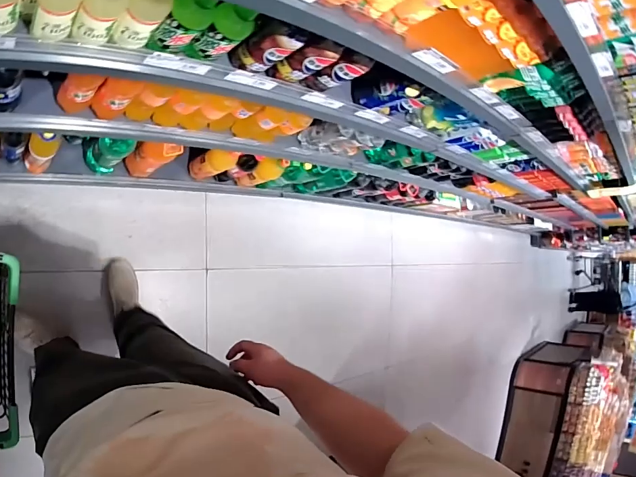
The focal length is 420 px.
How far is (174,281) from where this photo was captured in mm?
1692

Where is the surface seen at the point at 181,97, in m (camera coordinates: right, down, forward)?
(-0.274, -0.303, 0.811)

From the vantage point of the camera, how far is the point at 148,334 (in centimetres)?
96.5

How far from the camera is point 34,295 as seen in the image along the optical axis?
1.152 m

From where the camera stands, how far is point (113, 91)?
2.468ft

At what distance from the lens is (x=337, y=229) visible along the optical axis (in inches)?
80.24

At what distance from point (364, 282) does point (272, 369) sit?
1.559m

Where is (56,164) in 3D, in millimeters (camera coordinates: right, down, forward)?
(-804, -249, 1108)

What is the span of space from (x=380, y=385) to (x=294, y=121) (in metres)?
1.683

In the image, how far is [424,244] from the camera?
8.281 ft

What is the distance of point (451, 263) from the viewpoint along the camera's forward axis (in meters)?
2.734

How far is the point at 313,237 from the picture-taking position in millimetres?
1935

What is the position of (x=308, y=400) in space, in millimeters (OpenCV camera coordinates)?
(-6, 243, 600)

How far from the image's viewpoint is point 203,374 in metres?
0.681

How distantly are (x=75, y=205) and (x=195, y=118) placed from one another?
1.949 feet
